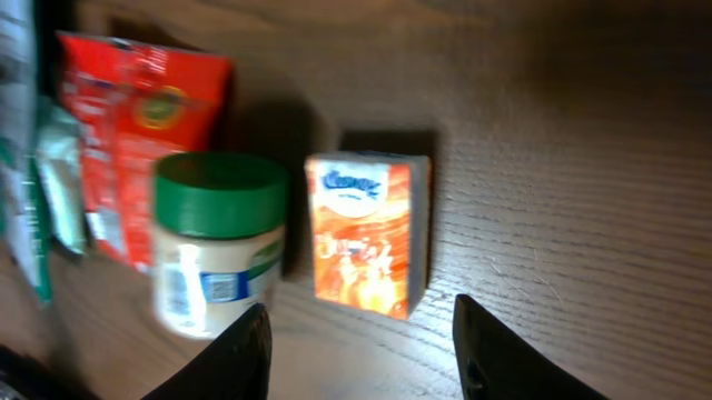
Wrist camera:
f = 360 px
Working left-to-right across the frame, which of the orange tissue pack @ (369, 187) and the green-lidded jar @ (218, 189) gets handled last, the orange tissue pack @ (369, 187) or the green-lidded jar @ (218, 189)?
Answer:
The orange tissue pack.
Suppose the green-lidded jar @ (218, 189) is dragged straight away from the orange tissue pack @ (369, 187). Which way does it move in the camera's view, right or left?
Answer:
Left.
